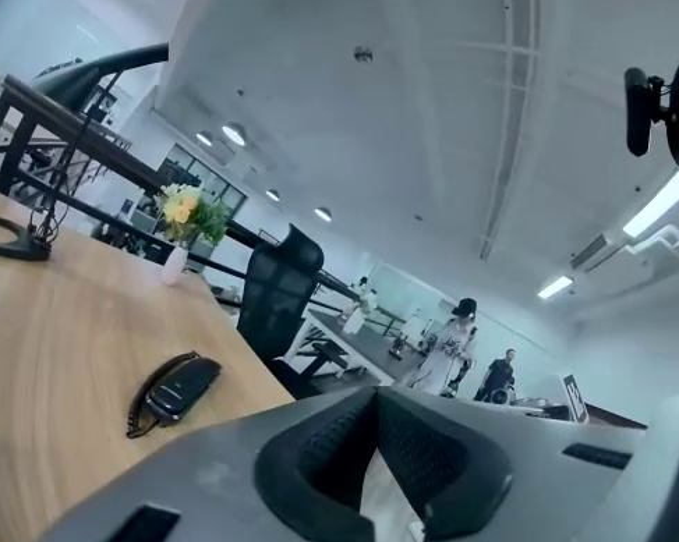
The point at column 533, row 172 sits 182 centimetres from the camera.
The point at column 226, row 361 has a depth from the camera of 46 centimetres.
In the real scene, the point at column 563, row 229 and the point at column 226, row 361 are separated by 398 centimetres, point to point.
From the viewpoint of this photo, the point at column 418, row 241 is 508 centimetres away.
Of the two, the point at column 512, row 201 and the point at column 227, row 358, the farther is the point at column 512, row 201.
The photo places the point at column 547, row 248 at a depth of 263 centimetres.
